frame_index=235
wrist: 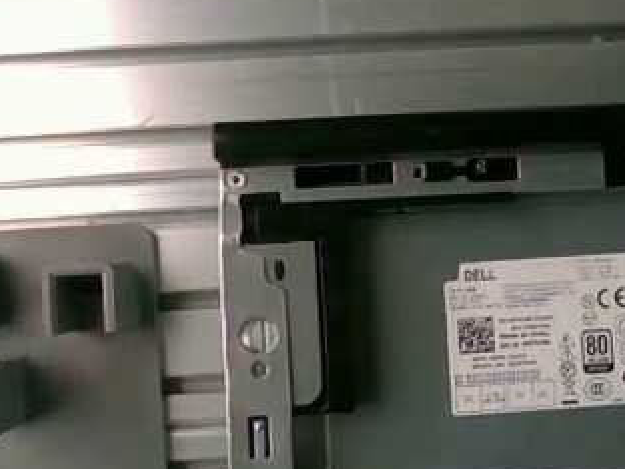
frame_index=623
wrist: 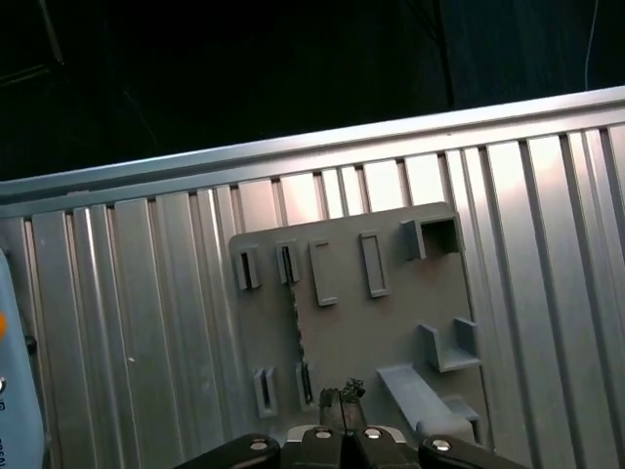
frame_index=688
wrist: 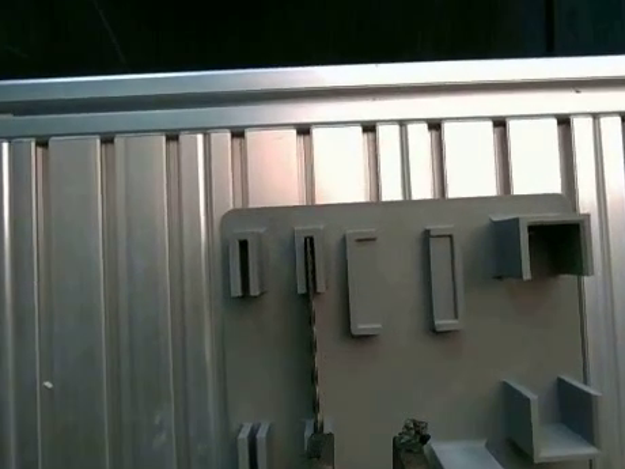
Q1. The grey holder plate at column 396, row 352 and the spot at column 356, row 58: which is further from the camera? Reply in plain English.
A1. The spot at column 356, row 58.

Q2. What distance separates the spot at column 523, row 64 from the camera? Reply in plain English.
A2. Roughly 323 millimeters from the viewpoint.

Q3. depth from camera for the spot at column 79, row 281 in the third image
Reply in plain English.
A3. The depth is 324 millimeters.

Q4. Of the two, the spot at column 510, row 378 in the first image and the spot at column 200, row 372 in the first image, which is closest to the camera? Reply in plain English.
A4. The spot at column 510, row 378 in the first image is the nearer one.

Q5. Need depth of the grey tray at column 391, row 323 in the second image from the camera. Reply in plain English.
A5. Approximately 351 millimeters.

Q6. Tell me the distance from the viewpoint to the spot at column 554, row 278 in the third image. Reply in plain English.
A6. Looks like 314 millimeters.

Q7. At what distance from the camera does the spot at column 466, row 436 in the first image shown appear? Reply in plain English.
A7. I'd estimate 219 millimeters.

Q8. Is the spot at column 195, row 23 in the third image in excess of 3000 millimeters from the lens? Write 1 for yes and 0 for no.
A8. 0

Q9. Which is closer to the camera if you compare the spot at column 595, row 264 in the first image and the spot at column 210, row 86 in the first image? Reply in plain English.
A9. The spot at column 595, row 264 in the first image, by the look of it.

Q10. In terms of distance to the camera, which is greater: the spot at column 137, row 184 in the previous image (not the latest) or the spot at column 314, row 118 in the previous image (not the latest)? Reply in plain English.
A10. The spot at column 314, row 118 in the previous image (not the latest), by depth.

